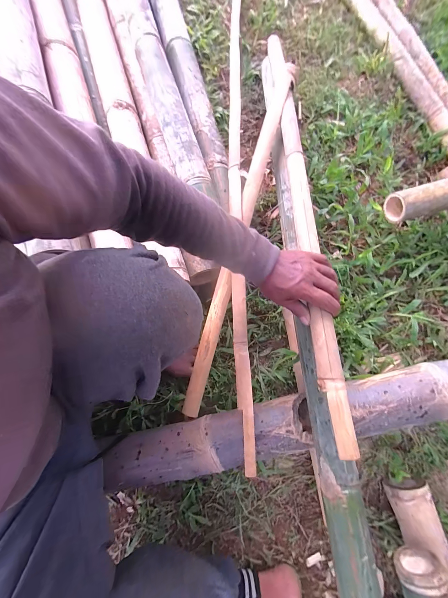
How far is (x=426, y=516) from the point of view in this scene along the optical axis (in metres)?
0.42

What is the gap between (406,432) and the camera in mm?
514

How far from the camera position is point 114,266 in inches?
7.90

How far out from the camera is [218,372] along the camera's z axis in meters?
0.56

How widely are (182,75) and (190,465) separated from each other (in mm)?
943

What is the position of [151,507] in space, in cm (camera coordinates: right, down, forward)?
(-15.7, 45.8, 49.9)

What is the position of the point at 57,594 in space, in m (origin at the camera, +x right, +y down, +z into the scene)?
(-0.226, 0.402, 0.309)

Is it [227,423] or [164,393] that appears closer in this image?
[227,423]

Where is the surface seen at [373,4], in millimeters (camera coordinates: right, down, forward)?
(484, -941, 816)

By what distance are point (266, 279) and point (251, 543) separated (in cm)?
56.1

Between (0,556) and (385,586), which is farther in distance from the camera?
(385,586)

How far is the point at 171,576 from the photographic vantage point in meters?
0.39

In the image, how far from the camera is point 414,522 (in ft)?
1.41

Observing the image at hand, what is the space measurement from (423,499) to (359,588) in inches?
9.68

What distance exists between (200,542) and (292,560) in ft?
0.65

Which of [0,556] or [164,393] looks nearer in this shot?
[0,556]

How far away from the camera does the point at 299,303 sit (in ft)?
1.24

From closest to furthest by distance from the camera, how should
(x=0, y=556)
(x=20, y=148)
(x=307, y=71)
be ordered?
(x=20, y=148) → (x=0, y=556) → (x=307, y=71)

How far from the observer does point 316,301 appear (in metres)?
0.36

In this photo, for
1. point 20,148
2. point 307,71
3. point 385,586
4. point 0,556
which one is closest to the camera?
point 20,148

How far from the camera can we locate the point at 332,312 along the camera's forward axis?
0.36 metres

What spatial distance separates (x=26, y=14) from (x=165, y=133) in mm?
439

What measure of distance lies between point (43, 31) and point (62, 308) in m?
1.03
